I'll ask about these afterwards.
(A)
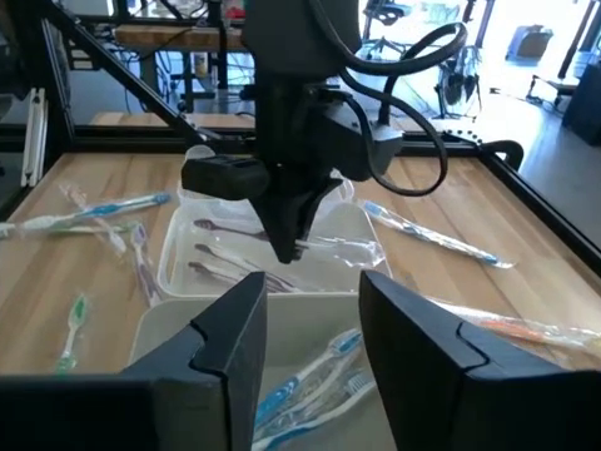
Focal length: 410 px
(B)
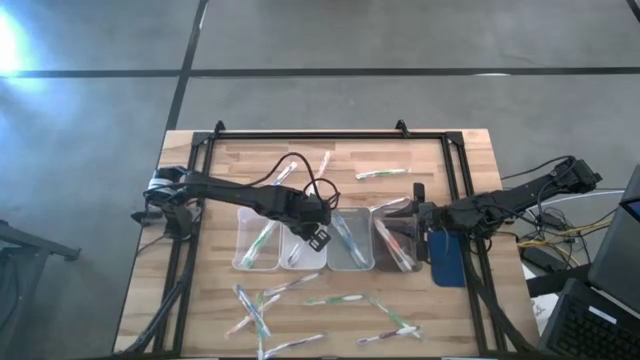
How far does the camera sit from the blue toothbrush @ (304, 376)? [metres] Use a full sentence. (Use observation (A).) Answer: In camera coordinates, the blue toothbrush @ (304, 376) has a depth of 0.30 meters.
